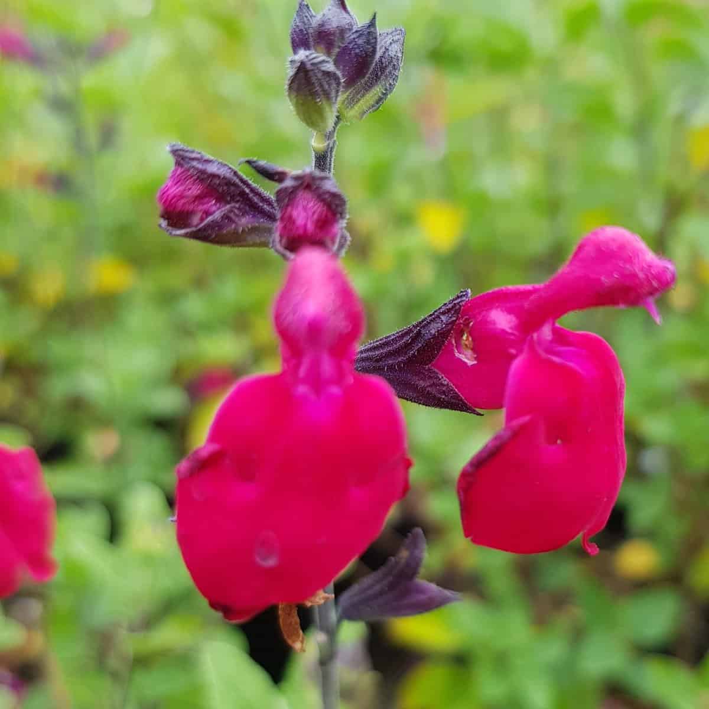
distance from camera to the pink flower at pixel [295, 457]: 3 inches
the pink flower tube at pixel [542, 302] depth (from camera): 3 inches
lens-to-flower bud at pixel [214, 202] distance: 3 inches
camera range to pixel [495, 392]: 4 inches
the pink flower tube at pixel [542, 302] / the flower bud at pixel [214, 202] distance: 1 inch
